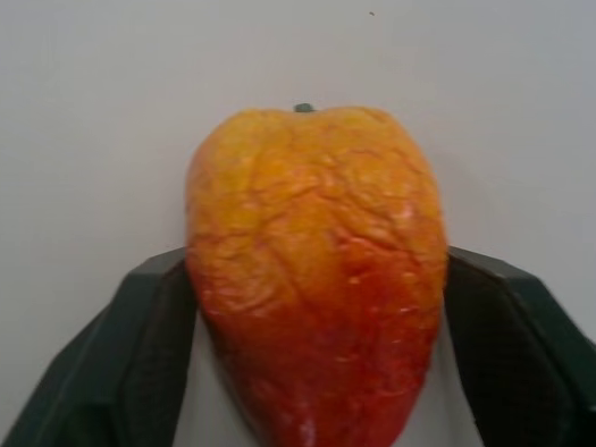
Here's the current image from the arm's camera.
<question>Compare the depth of the spot at pixel (118, 348) and the spot at pixel (450, 259). Which is farther?</question>
<answer>spot at pixel (450, 259)</answer>
<question>How far off is the small red-orange-yellow fruit at pixel (316, 281) from whoever took this picture? Use mm. Digits only.</question>
<answer>71</answer>
<question>Can you tell how far the spot at pixel (450, 266) is from the camera? Use mm. Digits only.</question>
<answer>88</answer>
<question>Looking at this photo, what's the depth of the spot at pixel (280, 213)? Use mm. Digits only.</question>
<answer>73</answer>
<question>How far does the spot at pixel (123, 346) lie from the point of view of this shot? Use mm. Digits only.</question>
<answer>61</answer>
<question>Between the small red-orange-yellow fruit at pixel (316, 281) and the spot at pixel (313, 340), how far is it? Use mm. Digits only.</question>
<answer>10</answer>
